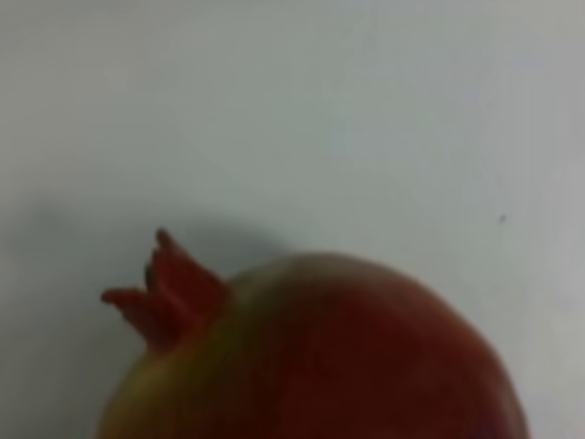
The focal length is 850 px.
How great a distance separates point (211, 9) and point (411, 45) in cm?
4.1

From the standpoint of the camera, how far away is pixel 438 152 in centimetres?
17.6

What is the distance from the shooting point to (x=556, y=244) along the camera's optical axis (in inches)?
7.03

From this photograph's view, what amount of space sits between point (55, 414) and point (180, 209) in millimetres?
47

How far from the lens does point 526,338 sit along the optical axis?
0.179m

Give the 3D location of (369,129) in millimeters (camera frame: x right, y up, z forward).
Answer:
(16, 18, 174)

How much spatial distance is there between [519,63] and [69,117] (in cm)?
9.2

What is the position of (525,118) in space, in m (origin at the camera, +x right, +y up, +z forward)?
(0.049, 0.021, 0.178)

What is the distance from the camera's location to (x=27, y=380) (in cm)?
16.8

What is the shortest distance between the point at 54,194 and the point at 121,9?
3.8 cm

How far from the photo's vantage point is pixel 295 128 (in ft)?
0.567

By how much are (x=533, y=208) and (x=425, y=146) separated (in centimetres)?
2.7

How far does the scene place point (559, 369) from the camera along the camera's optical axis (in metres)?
0.180

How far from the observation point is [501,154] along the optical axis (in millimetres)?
177

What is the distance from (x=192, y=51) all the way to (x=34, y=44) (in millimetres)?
30

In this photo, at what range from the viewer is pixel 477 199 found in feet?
0.582

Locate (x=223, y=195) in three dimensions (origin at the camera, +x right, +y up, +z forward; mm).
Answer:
(-14, 5, 171)

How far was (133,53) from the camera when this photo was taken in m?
0.169
